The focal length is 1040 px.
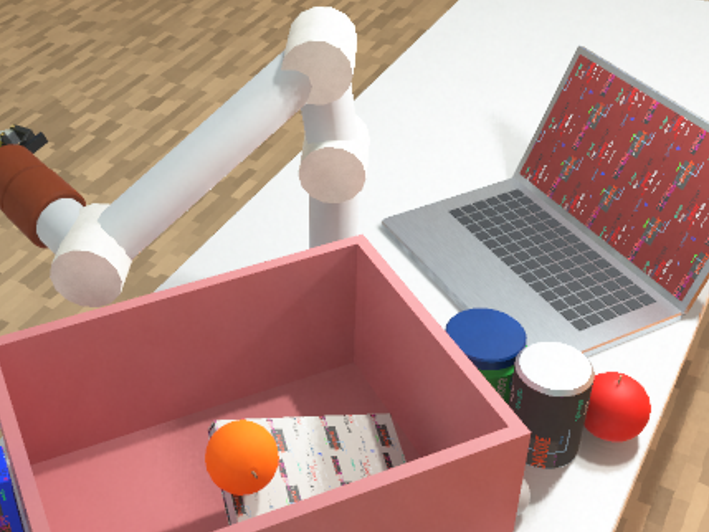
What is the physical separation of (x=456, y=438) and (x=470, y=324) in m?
0.149

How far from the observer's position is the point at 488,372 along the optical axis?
1058 millimetres

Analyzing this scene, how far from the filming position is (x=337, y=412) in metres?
1.114

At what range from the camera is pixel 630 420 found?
1.061m

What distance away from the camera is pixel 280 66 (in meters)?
1.040

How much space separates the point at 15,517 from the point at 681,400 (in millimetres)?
1564

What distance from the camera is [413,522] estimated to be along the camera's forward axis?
877 mm

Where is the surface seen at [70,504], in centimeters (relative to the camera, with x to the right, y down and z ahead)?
(-27.8, 23.5, 100.4)

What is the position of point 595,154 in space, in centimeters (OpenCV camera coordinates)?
(30.3, -14.1, 134.9)

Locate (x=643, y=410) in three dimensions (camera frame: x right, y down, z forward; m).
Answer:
(0.282, 0.142, 1.067)

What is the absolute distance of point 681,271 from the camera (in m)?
1.246

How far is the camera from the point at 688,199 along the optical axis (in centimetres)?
124.3

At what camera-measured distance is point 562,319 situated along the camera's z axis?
1228 mm

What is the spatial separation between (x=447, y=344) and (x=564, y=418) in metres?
0.151

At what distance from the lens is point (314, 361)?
114.4 cm

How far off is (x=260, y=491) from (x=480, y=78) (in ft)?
3.194
